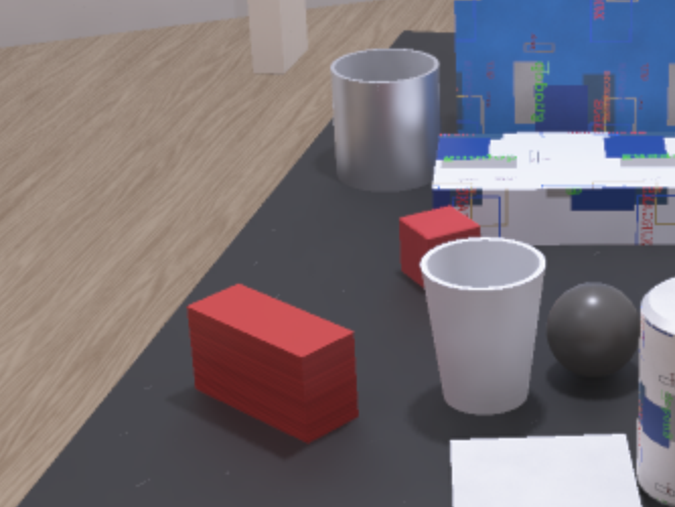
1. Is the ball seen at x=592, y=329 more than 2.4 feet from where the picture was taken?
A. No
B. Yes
B
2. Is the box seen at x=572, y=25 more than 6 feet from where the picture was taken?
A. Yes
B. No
B
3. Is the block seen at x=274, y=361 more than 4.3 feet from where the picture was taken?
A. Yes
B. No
B
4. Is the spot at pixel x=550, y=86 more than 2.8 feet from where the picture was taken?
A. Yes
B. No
A
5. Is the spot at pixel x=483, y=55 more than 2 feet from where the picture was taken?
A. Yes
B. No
A
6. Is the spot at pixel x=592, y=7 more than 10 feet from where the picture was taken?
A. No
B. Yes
A
